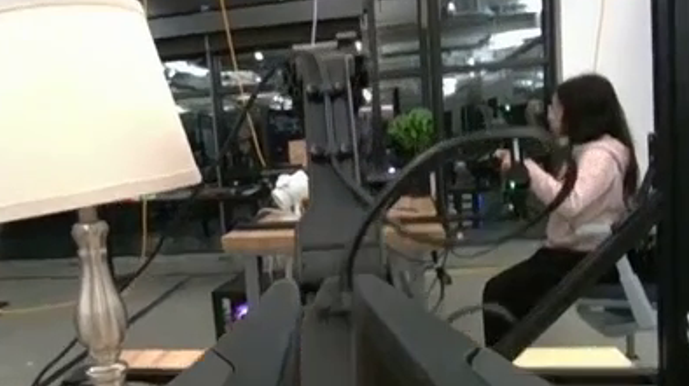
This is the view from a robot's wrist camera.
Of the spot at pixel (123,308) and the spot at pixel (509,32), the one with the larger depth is the spot at pixel (509,32).
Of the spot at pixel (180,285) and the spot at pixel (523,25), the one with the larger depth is the spot at pixel (523,25).
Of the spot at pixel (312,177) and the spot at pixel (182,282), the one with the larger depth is the spot at pixel (182,282).
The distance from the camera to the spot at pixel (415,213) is 2.1 m.
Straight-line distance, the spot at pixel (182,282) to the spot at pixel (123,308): 3.8 m.
